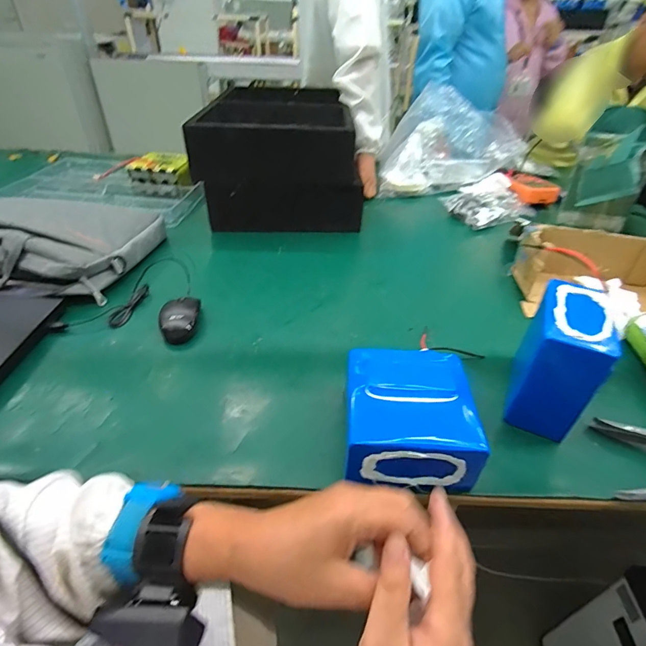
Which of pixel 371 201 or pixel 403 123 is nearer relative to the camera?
pixel 371 201

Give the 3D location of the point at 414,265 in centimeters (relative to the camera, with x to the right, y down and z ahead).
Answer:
(20.6, -13.0, 89.3)

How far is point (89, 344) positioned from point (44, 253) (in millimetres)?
209

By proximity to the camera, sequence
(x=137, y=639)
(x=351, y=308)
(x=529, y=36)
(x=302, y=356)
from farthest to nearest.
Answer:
(x=529, y=36)
(x=351, y=308)
(x=302, y=356)
(x=137, y=639)

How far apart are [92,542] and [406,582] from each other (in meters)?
0.21

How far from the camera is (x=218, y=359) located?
0.60 metres

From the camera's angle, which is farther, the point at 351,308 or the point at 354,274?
the point at 354,274

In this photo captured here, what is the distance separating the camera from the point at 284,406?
22.31 inches

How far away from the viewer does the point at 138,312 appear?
69.1 centimetres

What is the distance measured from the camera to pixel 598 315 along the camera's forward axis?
461mm

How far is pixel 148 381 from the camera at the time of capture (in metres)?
0.56

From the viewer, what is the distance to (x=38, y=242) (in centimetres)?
69.4

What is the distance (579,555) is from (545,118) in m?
1.46

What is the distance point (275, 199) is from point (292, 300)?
0.32 m

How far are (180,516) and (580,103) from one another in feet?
5.85

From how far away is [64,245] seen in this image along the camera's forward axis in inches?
27.95

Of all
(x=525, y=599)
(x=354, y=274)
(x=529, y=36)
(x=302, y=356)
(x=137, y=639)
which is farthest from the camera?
(x=529, y=36)

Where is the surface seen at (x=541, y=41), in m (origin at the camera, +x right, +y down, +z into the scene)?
(0.981, -1.266, 1.775)

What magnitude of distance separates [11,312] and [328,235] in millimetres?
632

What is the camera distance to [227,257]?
0.87m

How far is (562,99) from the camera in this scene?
144.0cm

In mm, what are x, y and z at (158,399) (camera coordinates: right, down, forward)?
(-226, 105, 542)

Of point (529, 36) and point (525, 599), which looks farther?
point (529, 36)
